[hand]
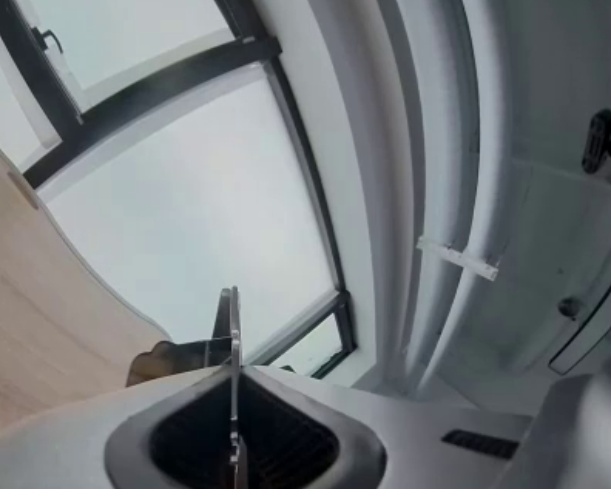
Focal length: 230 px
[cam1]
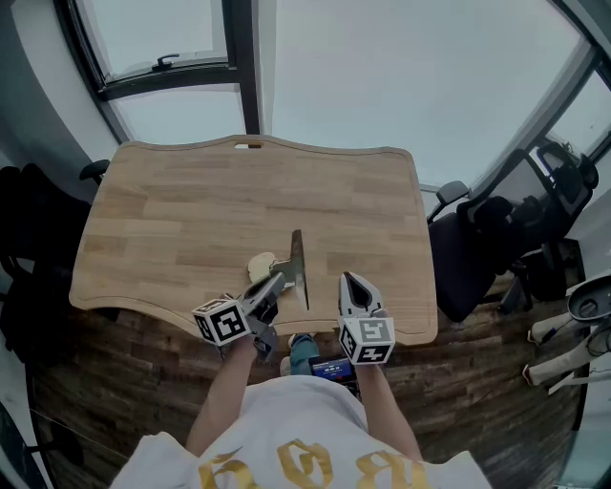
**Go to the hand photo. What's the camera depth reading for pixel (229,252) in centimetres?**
Roughly 116.9 cm

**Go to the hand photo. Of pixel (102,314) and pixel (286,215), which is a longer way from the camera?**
Pixel (286,215)

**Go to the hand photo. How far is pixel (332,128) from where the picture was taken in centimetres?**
Roughly 101.4 cm

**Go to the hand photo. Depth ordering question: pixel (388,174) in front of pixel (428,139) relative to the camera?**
Nope

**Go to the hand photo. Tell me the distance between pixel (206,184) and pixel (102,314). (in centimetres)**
Roughly 73.5 cm

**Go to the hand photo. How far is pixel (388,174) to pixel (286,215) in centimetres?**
Roughly 58.5 cm

